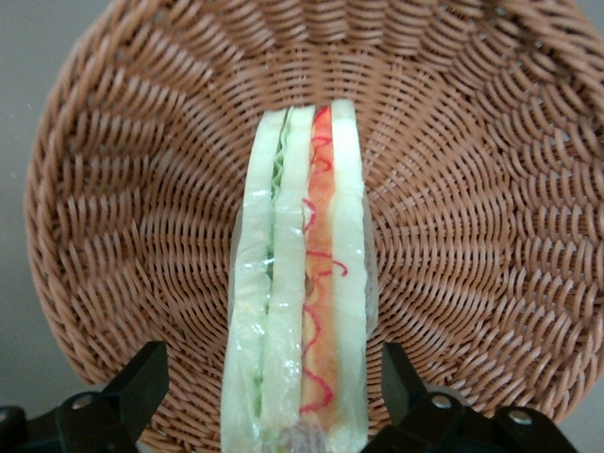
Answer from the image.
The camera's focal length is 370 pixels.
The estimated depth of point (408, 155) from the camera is 7.9 in.
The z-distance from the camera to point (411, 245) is 8.4 in.
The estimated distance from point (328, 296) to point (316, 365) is 0.9 in.
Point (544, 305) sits 7.8 in from the camera.
